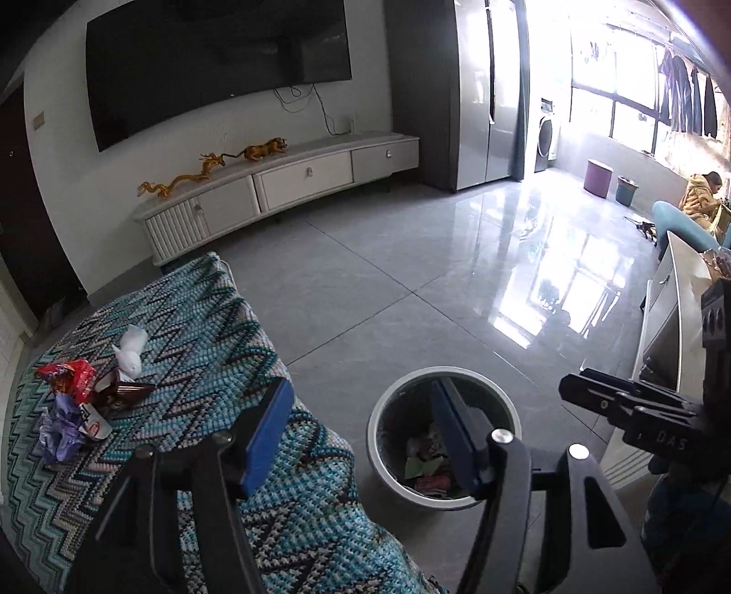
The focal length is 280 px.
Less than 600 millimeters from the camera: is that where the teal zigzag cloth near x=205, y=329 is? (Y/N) Y.
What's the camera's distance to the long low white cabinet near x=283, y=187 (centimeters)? 138.3 centimeters.
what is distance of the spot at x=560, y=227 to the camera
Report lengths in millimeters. 1441 millimeters.
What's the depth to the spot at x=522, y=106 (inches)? 64.2 inches.
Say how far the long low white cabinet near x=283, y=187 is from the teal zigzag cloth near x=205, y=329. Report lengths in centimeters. 131.4 centimeters.
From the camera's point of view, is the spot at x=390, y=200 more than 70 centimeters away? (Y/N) Y.
